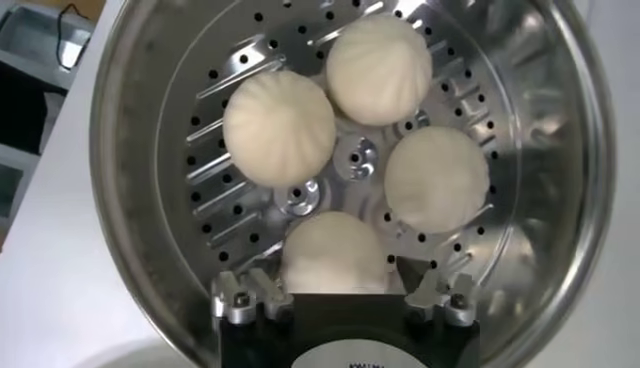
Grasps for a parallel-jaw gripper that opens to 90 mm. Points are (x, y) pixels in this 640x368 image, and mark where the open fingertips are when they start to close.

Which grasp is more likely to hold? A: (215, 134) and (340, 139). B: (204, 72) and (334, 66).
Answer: A

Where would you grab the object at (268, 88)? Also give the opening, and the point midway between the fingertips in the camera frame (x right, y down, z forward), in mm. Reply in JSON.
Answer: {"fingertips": [[211, 118], [344, 146]], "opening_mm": 90, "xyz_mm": [-29, -37, 222]}

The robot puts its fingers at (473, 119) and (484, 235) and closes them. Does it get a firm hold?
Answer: No

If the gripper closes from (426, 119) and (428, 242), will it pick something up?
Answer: Yes

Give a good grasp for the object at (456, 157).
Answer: [[417, 119], [442, 241]]

